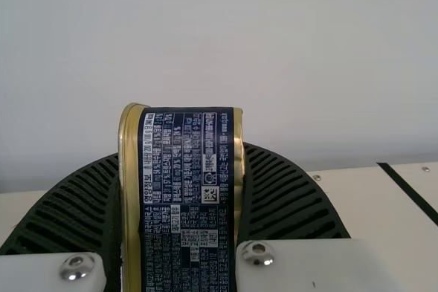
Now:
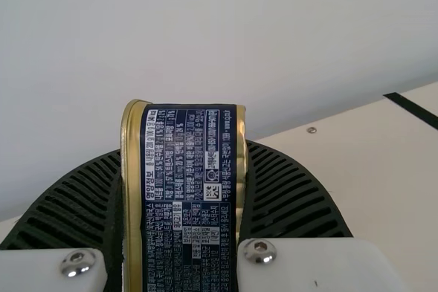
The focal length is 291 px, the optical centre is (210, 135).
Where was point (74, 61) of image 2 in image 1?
[144, 68]
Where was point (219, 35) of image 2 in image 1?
[268, 80]
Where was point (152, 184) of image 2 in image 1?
moved
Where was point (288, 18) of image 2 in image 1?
[324, 83]
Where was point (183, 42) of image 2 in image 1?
[238, 78]
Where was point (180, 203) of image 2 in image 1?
moved
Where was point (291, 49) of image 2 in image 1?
[318, 106]
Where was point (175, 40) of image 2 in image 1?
[233, 75]
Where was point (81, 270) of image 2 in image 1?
on the gripper
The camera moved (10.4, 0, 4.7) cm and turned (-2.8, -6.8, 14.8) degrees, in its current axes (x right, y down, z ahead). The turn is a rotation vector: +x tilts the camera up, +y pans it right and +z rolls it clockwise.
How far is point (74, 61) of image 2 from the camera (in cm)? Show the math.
Same point in image 1: (144, 68)
Lens distortion: small
Corrected for the turn = (144, 68) rotated by (2.8, 6.8, -14.8) degrees = (162, 69)
Parallax in x = 162 - 74 = 88 px
Pixels from centre = 162 - 210 = -48 px
Depth = (focal length · move right - pixels from centre · move ahead) / parallax = (291 · 10.4 - (-48) · 4.7) / 88 = (3026.4 - (-225.6)) / 88 = 3252 / 88 = 37.0 cm
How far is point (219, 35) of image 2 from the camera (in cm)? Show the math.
Same point in image 1: (268, 80)
Lens distortion: small
Corrected for the turn = (268, 80) rotated by (2.8, 6.8, -14.8) degrees = (287, 45)
Parallax in x = 287 - 219 = 68 px
Pixels from centre = 287 - 210 = 77 px
Depth = (focal length · move right - pixels from centre · move ahead) / parallax = (291 · 10.4 - 77 · 4.7) / 68 = (3026.4 - 361.9) / 68 = 2664.5 / 68 = 39.2 cm
